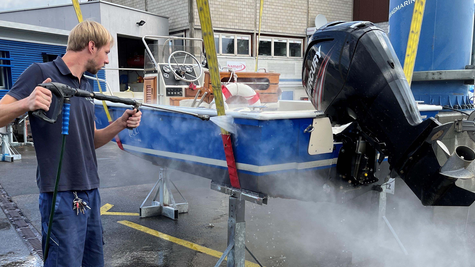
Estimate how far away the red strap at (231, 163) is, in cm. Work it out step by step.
Edges: (225, 133), (236, 188)
True span: about 36.7 cm
Span in pixels = sqrt((236 - 225)^2 + (188 - 133)^2) = 56 px
Focal length: about 460 px
Depth = focal length * true span / span in pixels = 460 * 36.7 / 56 = 301.5 cm
